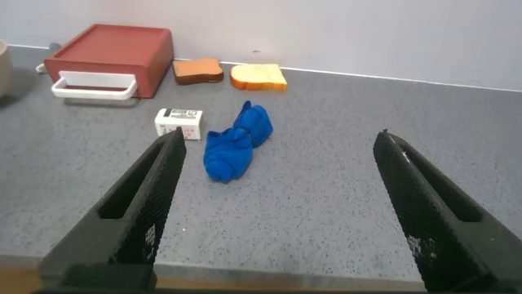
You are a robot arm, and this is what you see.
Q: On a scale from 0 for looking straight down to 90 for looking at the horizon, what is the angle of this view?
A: About 48 degrees
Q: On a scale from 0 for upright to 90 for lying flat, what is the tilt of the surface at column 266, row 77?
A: About 88 degrees
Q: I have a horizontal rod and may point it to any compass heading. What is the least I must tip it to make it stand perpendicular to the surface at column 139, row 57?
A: About 83 degrees
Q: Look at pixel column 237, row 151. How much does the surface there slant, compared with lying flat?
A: About 42 degrees
